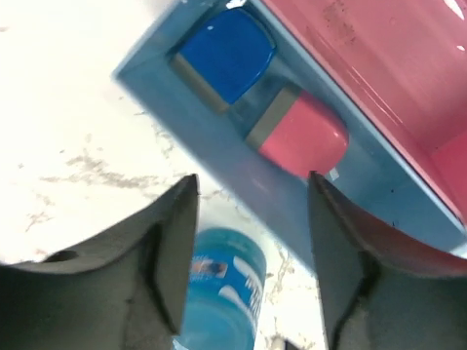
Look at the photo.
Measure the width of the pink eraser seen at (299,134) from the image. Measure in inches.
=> Approximately 2 in
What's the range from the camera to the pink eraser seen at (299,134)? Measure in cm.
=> Approximately 22 cm
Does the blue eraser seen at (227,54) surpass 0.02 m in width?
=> Yes
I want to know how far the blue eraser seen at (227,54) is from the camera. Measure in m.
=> Approximately 0.21 m
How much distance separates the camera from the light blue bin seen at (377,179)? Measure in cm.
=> Approximately 25 cm
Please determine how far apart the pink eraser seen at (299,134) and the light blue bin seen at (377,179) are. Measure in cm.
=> Approximately 7 cm
